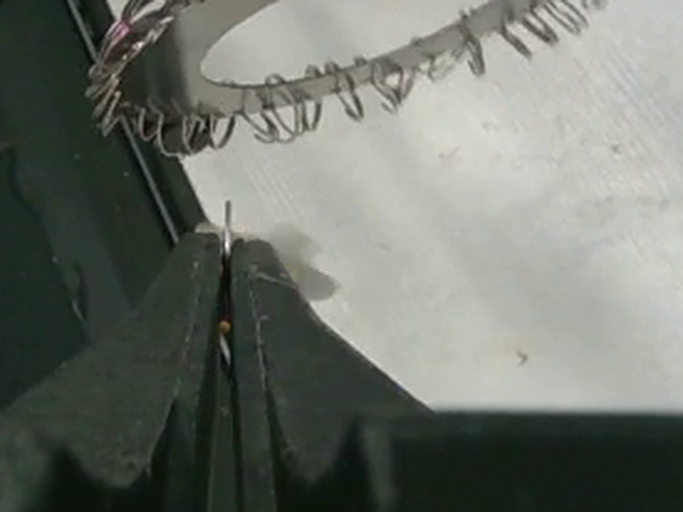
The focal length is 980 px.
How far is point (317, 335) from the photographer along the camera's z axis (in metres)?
0.105

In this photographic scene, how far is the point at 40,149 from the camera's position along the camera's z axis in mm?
552

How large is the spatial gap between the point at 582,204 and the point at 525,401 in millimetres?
94

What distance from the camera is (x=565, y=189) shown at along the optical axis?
467 millimetres

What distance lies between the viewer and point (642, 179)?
0.458 m

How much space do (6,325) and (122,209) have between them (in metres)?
0.093

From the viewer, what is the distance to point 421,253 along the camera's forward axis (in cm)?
48.0

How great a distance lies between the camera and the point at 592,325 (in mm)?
453

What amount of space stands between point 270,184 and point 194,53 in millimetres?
316

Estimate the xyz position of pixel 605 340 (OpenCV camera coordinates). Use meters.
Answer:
(0.115, 0.036, 0.451)

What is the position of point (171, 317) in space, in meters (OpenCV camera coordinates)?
(-0.019, 0.007, 0.108)

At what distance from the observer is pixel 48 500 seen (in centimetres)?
4.1

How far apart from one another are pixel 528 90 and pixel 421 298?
0.114 meters

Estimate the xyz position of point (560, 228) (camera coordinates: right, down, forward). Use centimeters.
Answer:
(10.0, -1.4, 46.5)

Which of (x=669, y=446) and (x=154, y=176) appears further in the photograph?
(x=154, y=176)

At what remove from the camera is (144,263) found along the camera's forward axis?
52.1 centimetres

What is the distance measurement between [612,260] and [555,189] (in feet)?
0.136

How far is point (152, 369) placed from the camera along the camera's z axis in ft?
0.305

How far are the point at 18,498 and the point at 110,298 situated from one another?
49.8 centimetres
